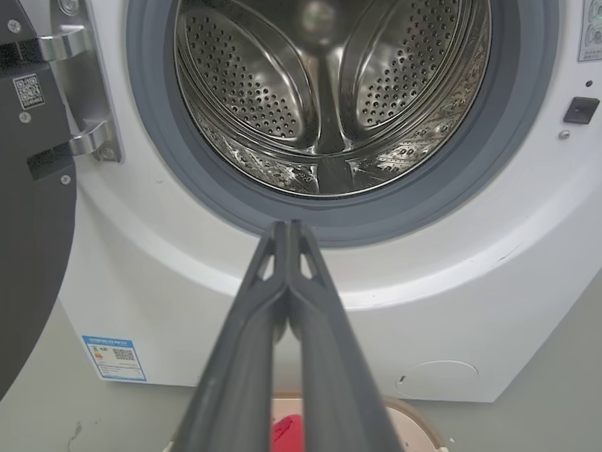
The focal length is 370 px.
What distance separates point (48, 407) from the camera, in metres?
Depth: 0.534 m.
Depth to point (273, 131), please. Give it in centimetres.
The depth is 73.9 cm.
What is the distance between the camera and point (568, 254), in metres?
Point (568, 254) sits about 0.379 m away.
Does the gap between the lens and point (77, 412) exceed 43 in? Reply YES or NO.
NO
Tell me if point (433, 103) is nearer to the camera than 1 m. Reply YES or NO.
YES
